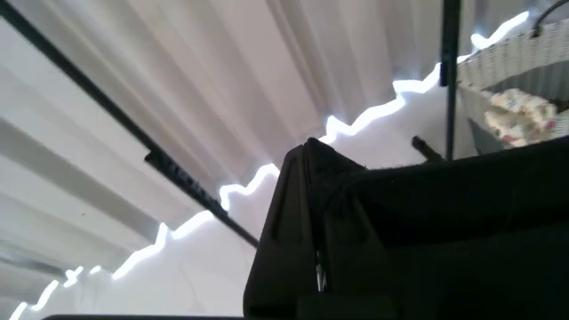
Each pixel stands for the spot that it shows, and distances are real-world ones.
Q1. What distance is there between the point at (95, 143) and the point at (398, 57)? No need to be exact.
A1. Around 1150 mm.

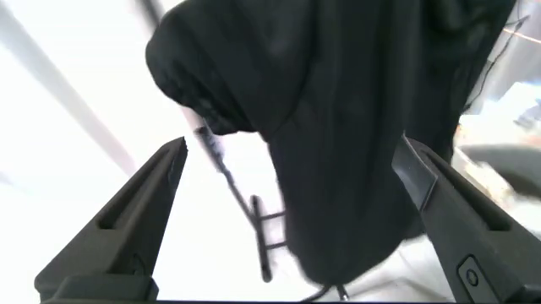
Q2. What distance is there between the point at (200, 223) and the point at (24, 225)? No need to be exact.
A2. Around 914 mm.

